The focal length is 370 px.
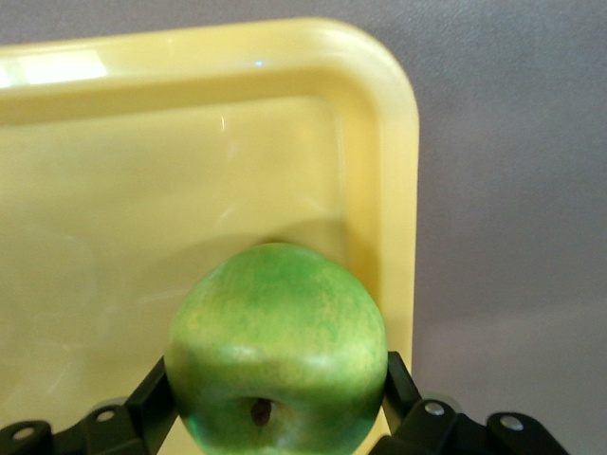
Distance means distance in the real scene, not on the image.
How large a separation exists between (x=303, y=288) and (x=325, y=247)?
49 mm

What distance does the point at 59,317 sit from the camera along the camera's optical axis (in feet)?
0.58

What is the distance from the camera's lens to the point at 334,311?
118 millimetres

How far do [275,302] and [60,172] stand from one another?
0.11 metres

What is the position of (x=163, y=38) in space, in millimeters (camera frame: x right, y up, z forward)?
(-43, 57, 109)

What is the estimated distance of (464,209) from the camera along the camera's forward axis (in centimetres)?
16.9

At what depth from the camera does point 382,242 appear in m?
0.14

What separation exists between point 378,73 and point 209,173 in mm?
77

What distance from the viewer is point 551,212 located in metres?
0.17

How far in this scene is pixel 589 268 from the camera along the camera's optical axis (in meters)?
0.19

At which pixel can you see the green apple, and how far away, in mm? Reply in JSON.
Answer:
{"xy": [278, 346], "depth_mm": 109}

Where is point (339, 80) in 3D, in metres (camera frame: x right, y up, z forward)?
(0.011, 0.049, 0.119)

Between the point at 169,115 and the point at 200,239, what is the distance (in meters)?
0.05

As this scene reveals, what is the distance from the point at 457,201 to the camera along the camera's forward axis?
0.17m

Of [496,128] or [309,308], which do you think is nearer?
[309,308]

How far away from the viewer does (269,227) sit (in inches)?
6.40

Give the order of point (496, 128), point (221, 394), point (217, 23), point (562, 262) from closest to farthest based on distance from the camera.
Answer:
1. point (221, 394)
2. point (217, 23)
3. point (496, 128)
4. point (562, 262)

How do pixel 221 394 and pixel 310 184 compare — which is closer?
pixel 221 394
